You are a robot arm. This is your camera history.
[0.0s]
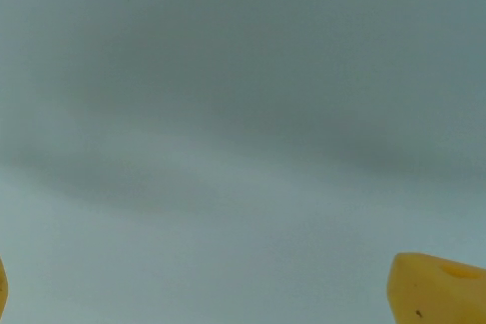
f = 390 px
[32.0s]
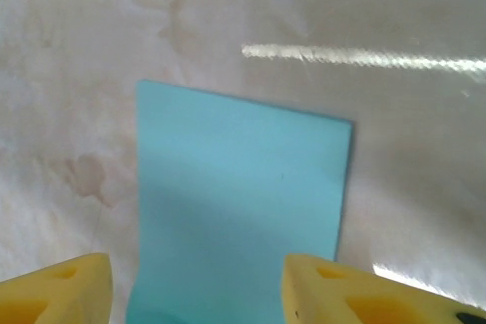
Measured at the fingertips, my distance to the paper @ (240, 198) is 2 in.
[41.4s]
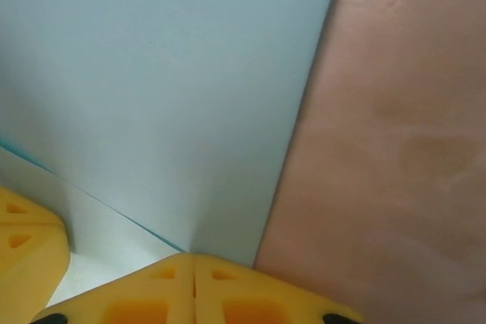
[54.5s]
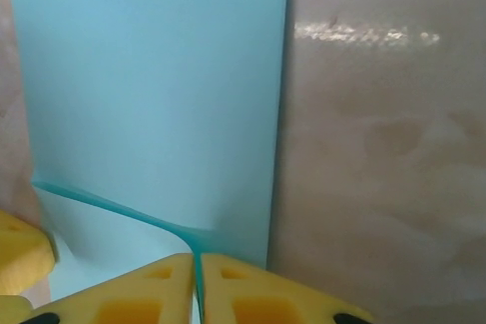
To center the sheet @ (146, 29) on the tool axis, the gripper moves 1 in left and 2 in up.
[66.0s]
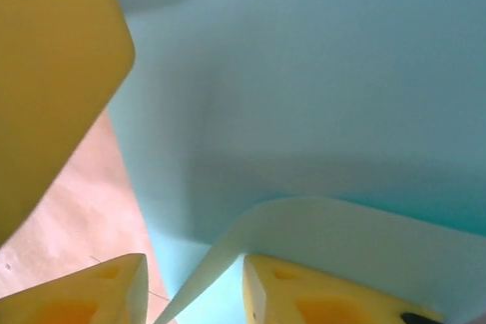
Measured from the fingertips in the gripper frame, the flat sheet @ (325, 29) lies 1 in right, 2 in up and 0 in back.
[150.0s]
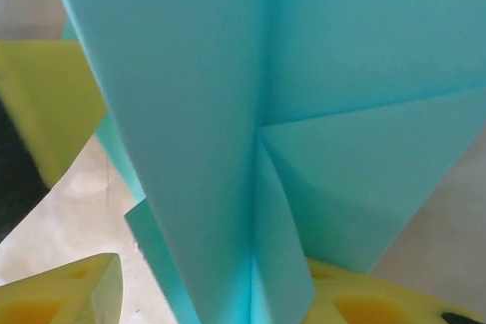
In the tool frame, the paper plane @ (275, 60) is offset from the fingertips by 1 in right, 2 in up and 1 in forward.
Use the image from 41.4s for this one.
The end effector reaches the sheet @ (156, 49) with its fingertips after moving 0 in left, 2 in up and 0 in forward.
